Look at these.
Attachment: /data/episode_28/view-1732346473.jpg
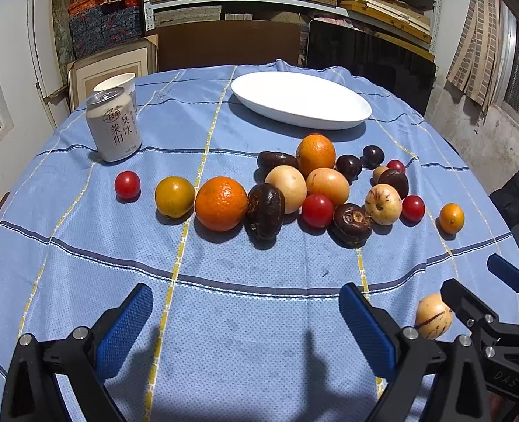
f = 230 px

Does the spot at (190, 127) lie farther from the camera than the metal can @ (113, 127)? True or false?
True.
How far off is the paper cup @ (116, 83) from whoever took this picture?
263 mm.
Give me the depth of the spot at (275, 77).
433 mm.
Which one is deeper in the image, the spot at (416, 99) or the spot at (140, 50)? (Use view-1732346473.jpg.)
The spot at (416, 99).
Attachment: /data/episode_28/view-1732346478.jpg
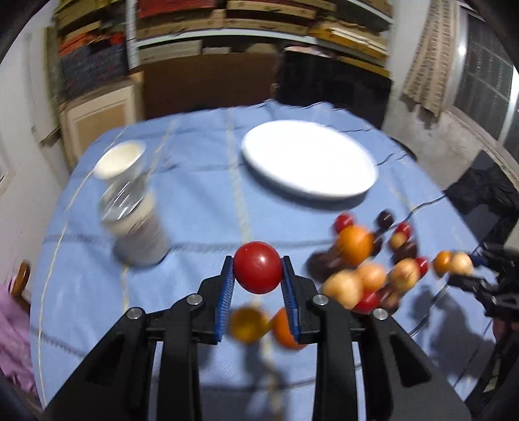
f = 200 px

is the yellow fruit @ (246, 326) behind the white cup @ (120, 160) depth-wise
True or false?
False.
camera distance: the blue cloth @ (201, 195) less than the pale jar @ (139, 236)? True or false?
False.
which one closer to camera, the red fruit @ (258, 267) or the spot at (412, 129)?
The red fruit @ (258, 267).
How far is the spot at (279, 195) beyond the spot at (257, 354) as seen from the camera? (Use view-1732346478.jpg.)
144 mm.
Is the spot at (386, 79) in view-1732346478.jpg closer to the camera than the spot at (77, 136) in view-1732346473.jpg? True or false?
False.
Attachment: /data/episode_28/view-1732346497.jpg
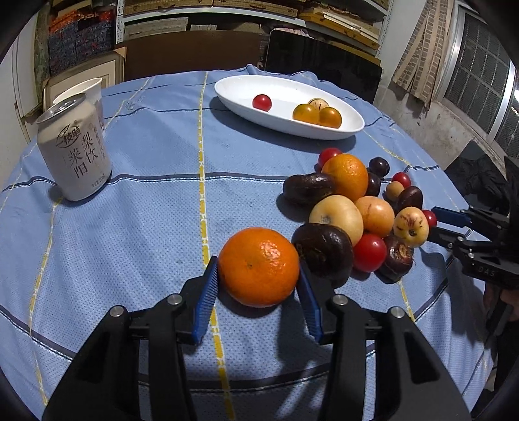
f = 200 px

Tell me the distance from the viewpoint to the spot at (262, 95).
254 mm.
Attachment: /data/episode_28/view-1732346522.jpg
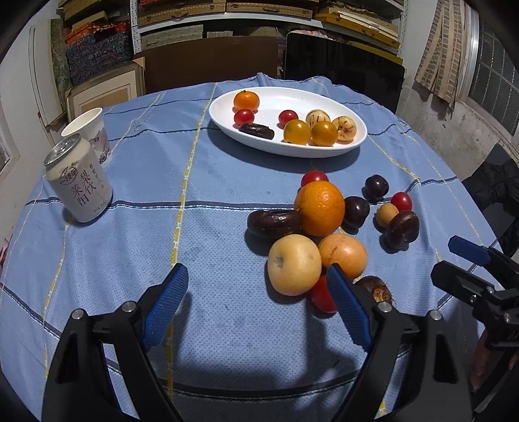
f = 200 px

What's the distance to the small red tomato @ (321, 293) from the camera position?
122 mm.
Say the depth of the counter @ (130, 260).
151 mm.
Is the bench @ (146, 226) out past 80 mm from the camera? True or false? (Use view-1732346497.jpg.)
True.
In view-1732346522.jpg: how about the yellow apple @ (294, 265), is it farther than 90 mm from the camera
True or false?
True.
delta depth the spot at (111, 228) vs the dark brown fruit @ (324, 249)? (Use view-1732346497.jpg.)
21 mm.
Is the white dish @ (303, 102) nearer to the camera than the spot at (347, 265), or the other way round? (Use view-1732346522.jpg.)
The spot at (347, 265).
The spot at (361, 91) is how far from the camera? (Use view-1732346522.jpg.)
1437 mm.
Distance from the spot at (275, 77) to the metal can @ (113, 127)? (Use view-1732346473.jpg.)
356 mm.
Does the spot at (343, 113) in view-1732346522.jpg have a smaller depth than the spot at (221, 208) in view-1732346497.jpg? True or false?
False.
